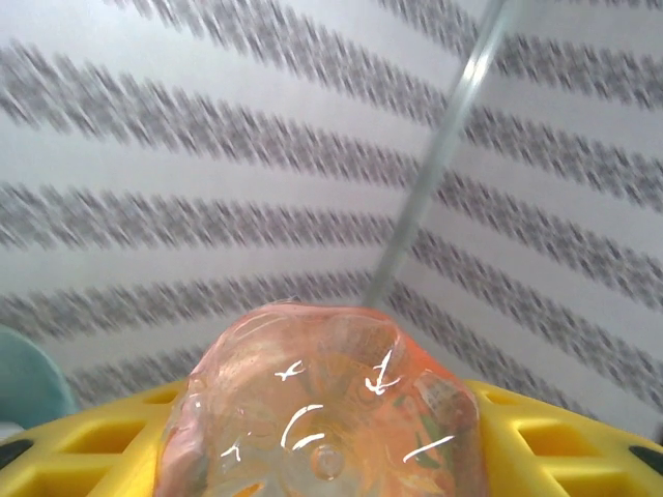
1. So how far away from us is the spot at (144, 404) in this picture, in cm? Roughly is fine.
Approximately 8 cm.
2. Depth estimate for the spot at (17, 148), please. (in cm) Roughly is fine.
The depth is 40 cm.
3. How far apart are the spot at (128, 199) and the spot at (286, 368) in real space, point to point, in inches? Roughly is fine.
Somewhere around 19 in.
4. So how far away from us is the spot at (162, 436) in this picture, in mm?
The depth is 67 mm.
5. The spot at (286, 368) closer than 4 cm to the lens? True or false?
false
